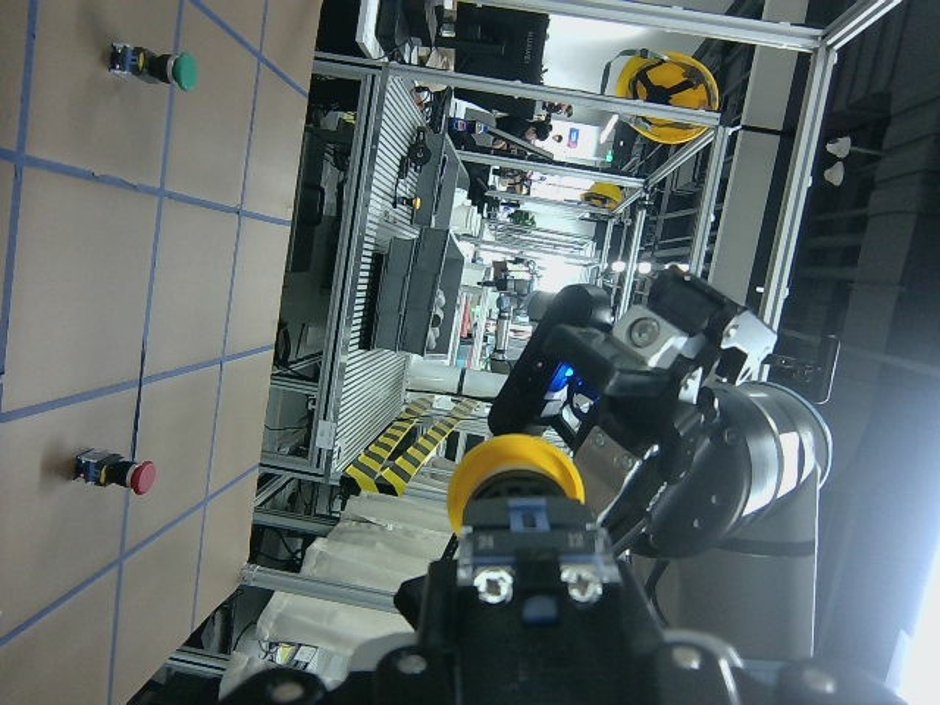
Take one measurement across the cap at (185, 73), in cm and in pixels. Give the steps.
Real size ≈ 3.6 cm
Endpoints: (185, 53), (185, 90)
Apparent size = 90 − 53 = 37 px
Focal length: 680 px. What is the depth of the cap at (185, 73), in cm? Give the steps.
Depth = focal length × real size ÷ apparent size = 680 × 3.6 ÷ 37 = 66.2 cm
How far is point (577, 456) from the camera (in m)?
0.261
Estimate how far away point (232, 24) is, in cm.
94.4
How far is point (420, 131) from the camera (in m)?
2.445
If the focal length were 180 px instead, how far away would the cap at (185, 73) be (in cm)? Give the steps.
Depth = focal length × real size ÷ apparent size = 180 × 3.6 ÷ 37 = 17.5 cm
